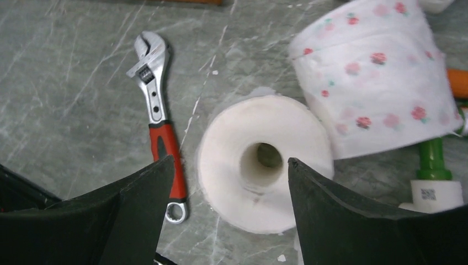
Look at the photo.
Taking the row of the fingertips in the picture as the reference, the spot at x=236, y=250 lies below it.
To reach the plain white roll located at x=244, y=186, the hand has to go right.
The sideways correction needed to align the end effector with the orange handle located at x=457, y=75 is 8.6 in right.
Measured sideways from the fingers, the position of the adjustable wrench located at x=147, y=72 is 4.6 in left.
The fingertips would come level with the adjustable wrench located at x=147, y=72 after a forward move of 7.2 in.
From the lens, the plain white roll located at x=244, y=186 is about 7.8 in away.
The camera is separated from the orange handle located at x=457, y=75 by 9.0 in.
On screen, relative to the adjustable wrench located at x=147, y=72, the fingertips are lower.
